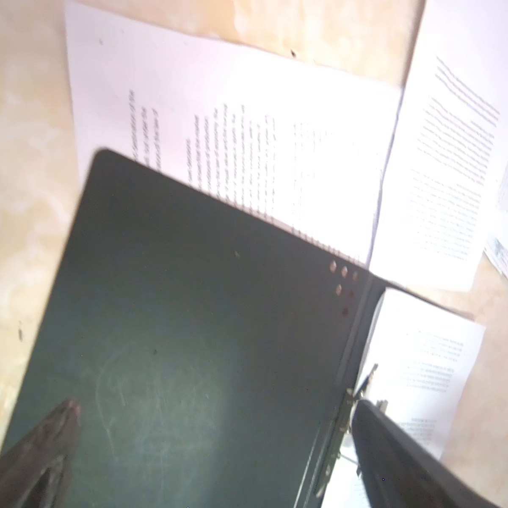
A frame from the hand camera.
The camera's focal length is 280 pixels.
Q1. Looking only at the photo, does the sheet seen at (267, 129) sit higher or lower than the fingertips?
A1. higher

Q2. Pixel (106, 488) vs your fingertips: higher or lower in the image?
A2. lower

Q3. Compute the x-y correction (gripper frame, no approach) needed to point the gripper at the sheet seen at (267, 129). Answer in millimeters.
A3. right by 39 millimeters, up by 71 millimeters

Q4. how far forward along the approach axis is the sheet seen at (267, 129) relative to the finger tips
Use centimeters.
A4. 14.7 centimeters

